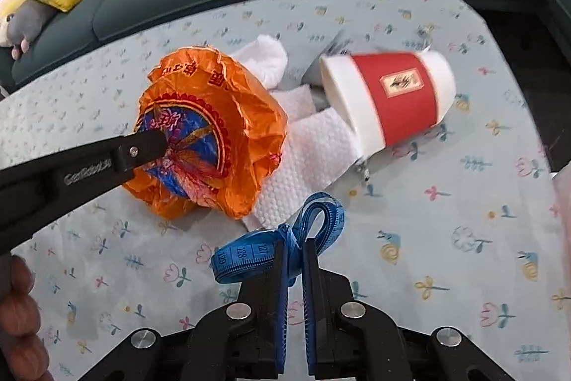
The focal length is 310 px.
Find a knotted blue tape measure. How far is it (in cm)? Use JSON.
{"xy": [248, 256], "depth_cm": 12.8}
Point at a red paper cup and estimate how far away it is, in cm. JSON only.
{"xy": [389, 97], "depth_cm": 19.2}
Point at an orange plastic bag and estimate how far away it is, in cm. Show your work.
Pixel: (223, 126)
Endpoints: (196, 205), (224, 54)
Apparent size = √((224 − 196)² + (205 − 54)²) = 154 px
Actual size ≈ 9.7 cm
Depth = focal length × actual size ÷ apparent size = 310 × 9.7 ÷ 154 = 19.5 cm
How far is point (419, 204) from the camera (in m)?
0.191
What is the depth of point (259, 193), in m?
0.199
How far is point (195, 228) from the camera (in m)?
0.222
